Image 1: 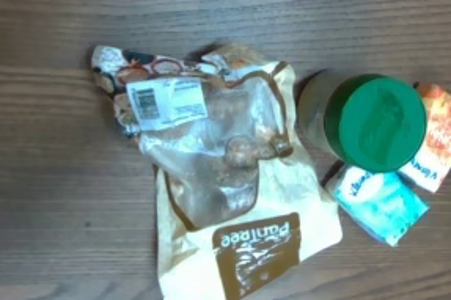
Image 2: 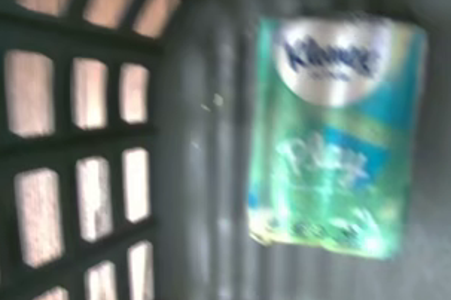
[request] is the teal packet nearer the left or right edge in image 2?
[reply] right
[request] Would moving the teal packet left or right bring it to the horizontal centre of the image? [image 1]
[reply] left
